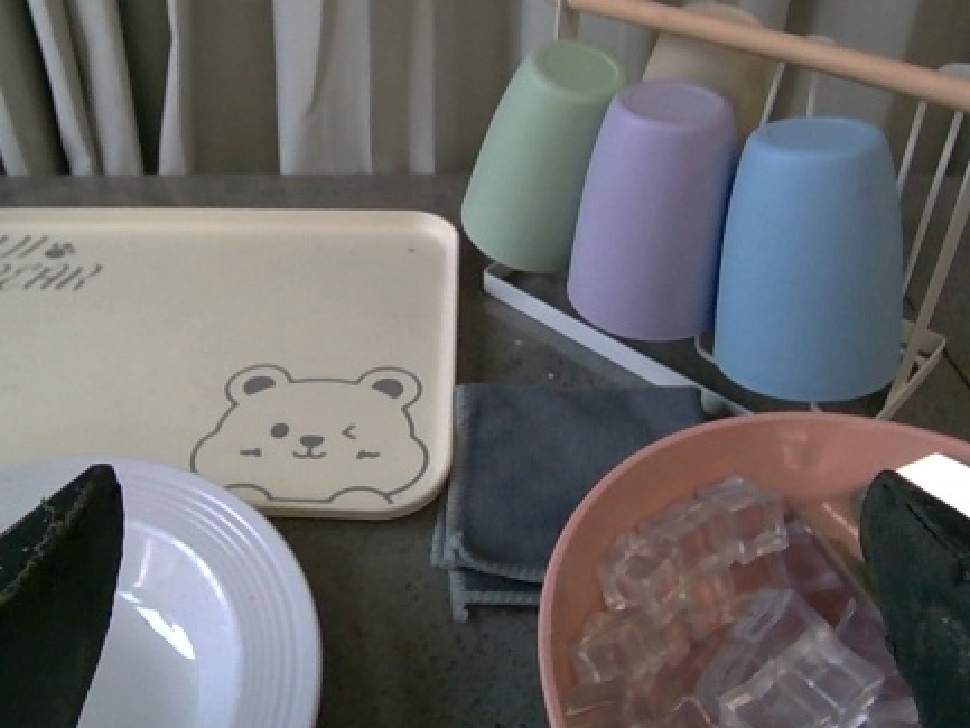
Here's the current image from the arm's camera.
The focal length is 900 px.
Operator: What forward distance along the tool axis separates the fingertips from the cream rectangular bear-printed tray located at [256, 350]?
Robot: 13.6 inches
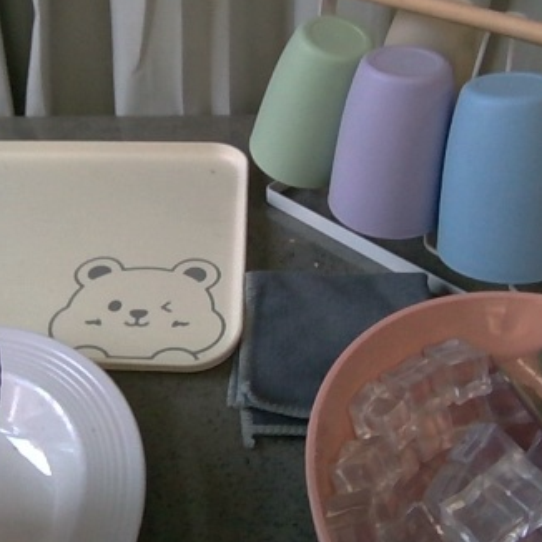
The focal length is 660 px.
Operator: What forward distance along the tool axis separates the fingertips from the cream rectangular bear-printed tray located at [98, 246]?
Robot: 13.5 inches
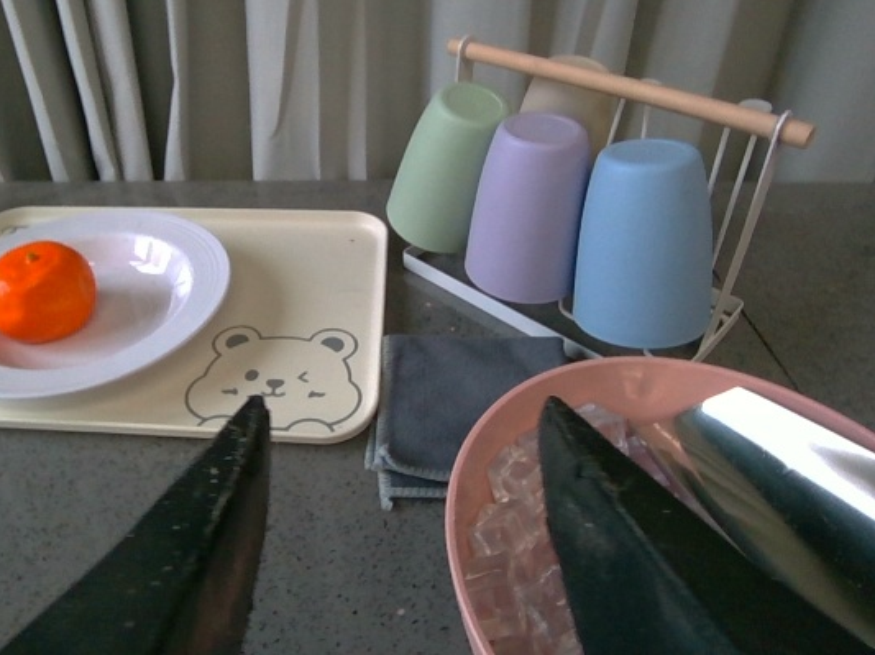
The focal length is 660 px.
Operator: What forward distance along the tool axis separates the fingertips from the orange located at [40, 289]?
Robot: 11.8 inches
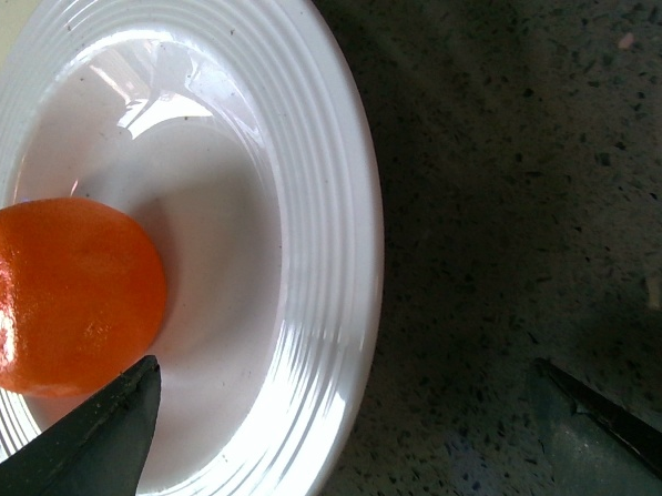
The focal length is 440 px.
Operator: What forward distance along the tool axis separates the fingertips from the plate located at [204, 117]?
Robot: 3.5 inches
